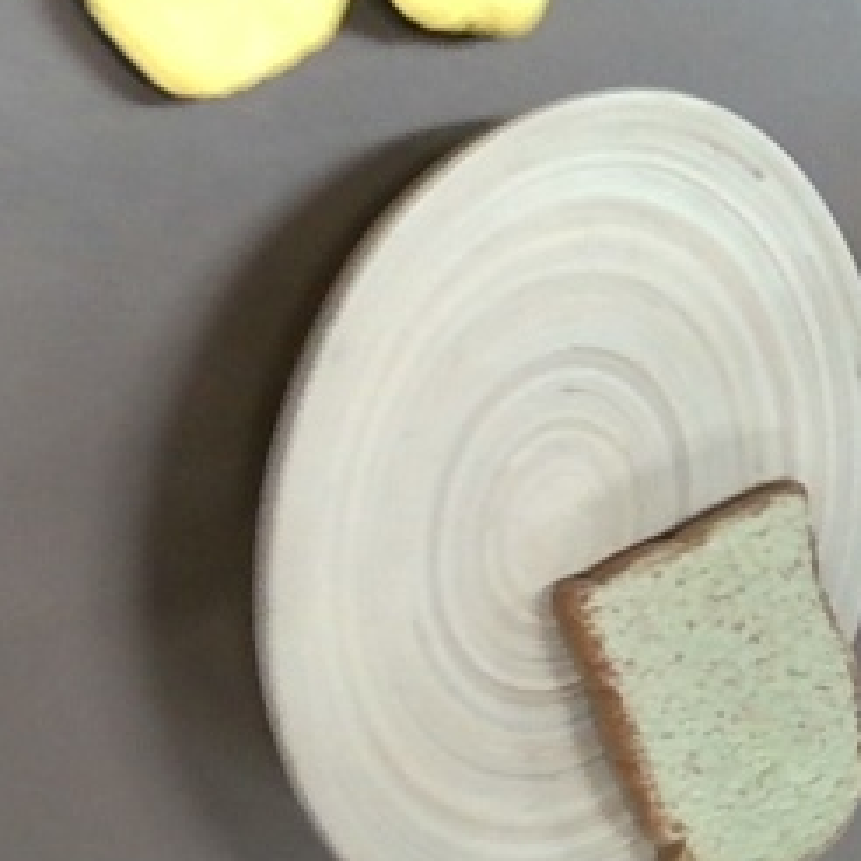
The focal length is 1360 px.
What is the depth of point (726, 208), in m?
0.478
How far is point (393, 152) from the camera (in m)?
0.440
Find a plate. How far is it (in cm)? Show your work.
Location: (600, 334)
Edges: (326, 835), (797, 169)
Apparent span = √((797 − 326)² + (835 − 169)²) = 816 px
Real span ≈ 28.8 cm
Depth = focal length × real span ÷ apparent span = 1360 × 28.8 ÷ 816 = 48.0 cm
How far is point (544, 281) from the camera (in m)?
0.456
